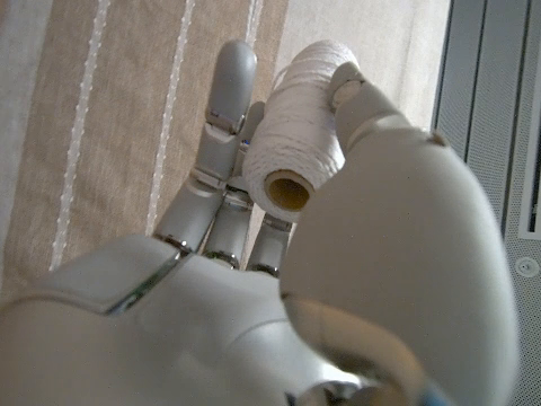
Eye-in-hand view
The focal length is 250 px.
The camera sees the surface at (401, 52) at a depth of 588 mm.
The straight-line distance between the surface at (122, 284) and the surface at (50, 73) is 424 mm.
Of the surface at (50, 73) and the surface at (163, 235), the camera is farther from the surface at (50, 73).
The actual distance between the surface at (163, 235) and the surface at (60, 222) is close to 350 mm.
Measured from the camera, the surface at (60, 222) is 350 mm away.
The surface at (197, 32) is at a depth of 422 mm.
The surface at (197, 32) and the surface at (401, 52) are 469 mm apart.
